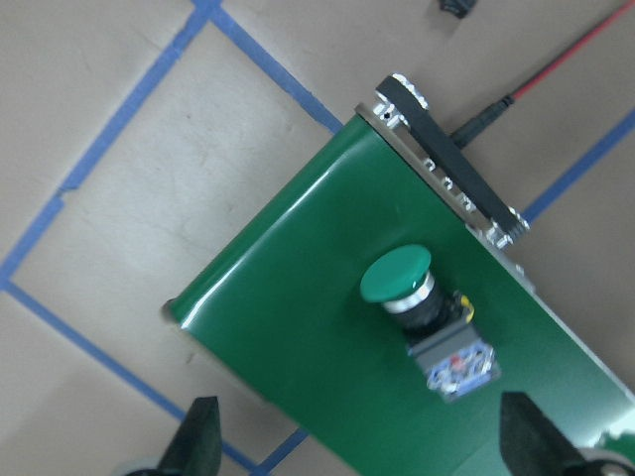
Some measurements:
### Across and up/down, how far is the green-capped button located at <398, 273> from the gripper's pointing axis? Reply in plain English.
To line the gripper up with the green-capped button located at <398, 273> in its own frame, it should move 2.7cm right and 3.2cm up.

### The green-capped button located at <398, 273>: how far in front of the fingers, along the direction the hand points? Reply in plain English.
In the gripper's forward direction, the gap from the tips to the green-capped button located at <398, 273> measures 7.9cm.

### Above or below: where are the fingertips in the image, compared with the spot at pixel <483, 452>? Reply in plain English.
The fingertips appear above the spot at pixel <483, 452> in the image.

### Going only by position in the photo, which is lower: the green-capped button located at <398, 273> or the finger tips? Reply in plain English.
In the photo, the finger tips appear lower than the green-capped button located at <398, 273>.

